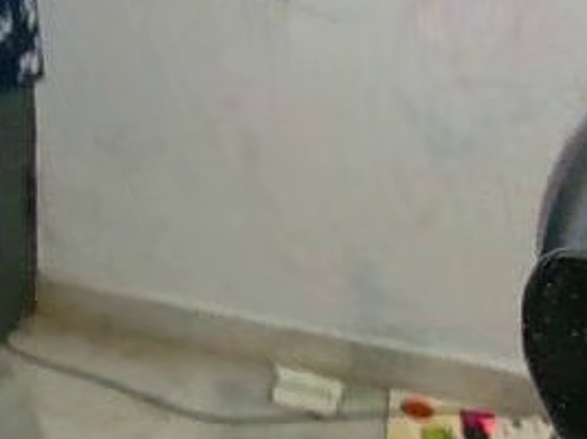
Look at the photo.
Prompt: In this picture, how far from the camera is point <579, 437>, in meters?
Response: Somewhere near 0.096m.

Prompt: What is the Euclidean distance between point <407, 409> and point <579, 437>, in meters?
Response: Around 1.302m.

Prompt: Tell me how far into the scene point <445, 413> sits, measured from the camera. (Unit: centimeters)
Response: 136.9cm from the camera.

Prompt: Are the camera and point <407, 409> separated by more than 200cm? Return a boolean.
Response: False

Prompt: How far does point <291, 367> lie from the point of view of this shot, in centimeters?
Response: 142.0cm or so.

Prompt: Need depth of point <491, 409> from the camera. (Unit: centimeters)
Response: Roughly 139.1cm from the viewpoint.

